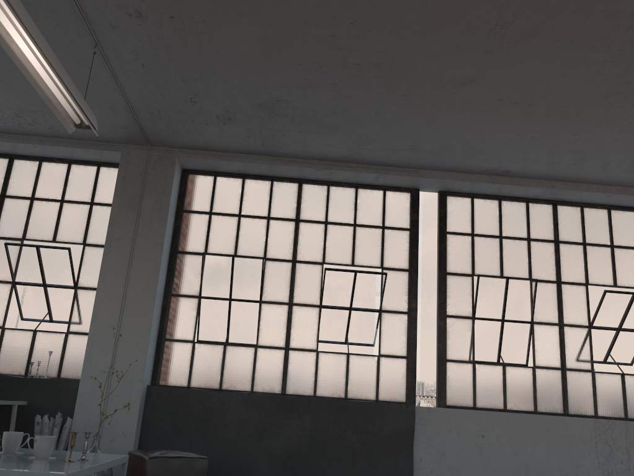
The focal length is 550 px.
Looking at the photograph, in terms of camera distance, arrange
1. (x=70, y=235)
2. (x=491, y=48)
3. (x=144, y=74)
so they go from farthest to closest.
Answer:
(x=70, y=235) > (x=144, y=74) > (x=491, y=48)

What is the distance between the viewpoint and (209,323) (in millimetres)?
5559

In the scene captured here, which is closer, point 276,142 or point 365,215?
point 276,142

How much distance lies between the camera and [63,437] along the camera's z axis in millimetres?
4779

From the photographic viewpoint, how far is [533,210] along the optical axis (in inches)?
238

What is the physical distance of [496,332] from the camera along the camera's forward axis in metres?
5.65

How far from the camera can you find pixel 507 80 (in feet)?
13.7

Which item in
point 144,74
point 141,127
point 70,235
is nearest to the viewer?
point 144,74

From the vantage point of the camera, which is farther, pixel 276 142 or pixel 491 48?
pixel 276 142

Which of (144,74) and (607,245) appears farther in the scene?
(607,245)

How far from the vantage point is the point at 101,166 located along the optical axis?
5.90 meters

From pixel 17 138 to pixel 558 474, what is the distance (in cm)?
621

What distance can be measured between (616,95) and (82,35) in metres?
4.01

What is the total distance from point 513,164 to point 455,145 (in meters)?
0.72

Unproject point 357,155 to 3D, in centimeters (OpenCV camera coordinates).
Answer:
(40, -83, 554)

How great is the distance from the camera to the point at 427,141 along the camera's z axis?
516cm

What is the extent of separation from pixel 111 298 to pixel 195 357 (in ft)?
3.21

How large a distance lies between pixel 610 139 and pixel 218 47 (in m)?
3.47

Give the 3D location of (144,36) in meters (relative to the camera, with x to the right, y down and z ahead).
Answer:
(-1.23, -1.43, 3.97)

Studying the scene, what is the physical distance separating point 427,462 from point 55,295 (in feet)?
13.1

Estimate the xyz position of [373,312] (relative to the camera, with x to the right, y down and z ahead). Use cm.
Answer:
(58, 76, 561)

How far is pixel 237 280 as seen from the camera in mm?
5546

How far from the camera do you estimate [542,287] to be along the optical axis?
227 inches
